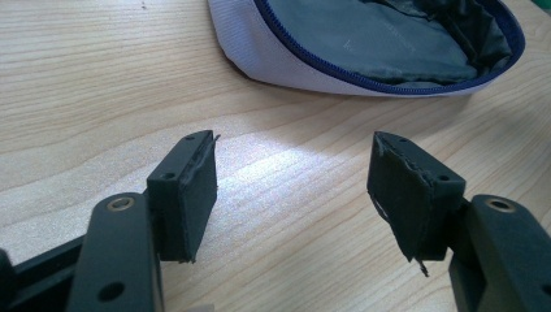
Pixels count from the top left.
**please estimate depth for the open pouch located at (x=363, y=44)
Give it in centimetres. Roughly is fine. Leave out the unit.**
20

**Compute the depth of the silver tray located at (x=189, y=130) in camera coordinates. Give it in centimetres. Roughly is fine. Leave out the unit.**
not visible

